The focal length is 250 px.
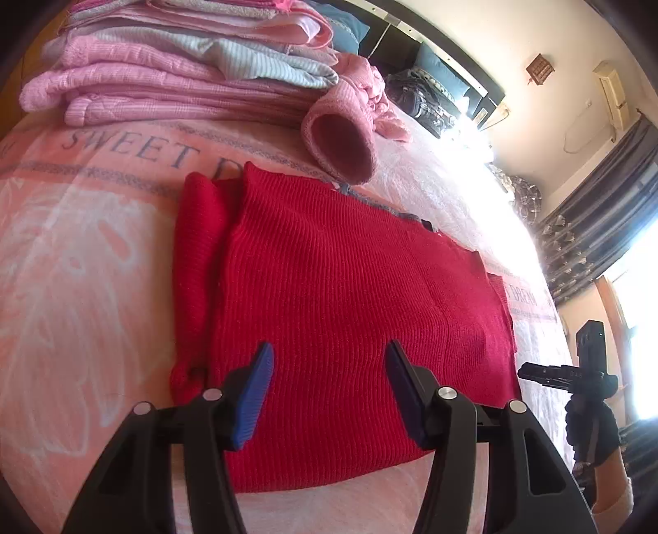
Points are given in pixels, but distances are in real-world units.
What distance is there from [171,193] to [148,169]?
42 millimetres

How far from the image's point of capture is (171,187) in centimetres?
17.9

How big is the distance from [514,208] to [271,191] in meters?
2.338

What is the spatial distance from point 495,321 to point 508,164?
7.319 ft

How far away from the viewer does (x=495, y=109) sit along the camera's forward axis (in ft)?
4.068

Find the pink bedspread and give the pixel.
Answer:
(82, 288)

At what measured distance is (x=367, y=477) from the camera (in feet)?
0.457

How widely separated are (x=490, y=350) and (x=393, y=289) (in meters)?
0.165

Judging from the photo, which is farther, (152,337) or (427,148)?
(427,148)

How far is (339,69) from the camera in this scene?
465 millimetres

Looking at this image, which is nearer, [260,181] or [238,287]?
[238,287]

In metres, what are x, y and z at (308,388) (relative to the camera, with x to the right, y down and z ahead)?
(-0.013, 0.071, 0.153)

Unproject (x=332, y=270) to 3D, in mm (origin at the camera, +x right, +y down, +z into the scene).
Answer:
(3, -8, 205)

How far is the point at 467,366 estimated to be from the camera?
0.745 ft

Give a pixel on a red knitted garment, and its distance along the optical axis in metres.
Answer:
[329,296], 0.193 metres

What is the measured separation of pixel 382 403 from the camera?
6.52 inches

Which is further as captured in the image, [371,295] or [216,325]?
[371,295]

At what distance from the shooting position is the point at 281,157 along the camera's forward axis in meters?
0.275

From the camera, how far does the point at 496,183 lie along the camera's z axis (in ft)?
4.288

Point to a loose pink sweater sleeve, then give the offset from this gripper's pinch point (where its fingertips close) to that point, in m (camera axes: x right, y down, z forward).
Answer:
[341, 140], offset (0.017, -0.203, 0.141)
